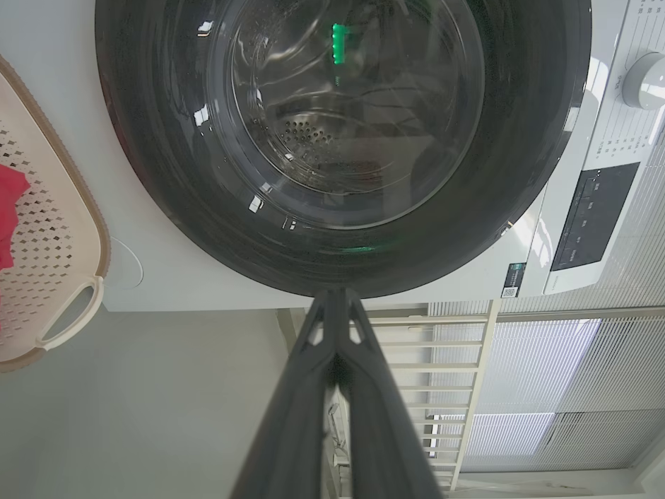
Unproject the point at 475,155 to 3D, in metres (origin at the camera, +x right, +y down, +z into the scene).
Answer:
(0.157, -0.103, 0.370)

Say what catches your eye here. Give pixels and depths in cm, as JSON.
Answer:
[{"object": "door", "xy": [167, 172], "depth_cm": 38.1}]

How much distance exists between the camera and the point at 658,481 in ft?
6.366

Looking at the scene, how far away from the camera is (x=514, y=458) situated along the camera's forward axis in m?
2.153

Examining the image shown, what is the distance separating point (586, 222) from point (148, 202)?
0.570 metres

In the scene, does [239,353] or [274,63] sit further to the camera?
[239,353]

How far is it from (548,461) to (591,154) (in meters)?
2.524

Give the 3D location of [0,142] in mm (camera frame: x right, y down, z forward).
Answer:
(-357, -115, 357)

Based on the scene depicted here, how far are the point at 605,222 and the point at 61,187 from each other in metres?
0.680

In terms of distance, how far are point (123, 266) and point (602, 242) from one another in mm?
679

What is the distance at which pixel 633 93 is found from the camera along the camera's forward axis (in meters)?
0.338

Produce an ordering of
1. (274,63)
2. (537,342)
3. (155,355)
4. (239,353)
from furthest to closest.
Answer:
(537,342) > (239,353) > (155,355) > (274,63)

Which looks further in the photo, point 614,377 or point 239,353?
point 614,377

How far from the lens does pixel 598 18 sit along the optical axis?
0.998 ft

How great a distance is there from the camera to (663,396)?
1714mm

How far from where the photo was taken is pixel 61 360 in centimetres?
51.0

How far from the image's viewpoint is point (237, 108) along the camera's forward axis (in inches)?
16.15

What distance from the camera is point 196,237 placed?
42.1 centimetres
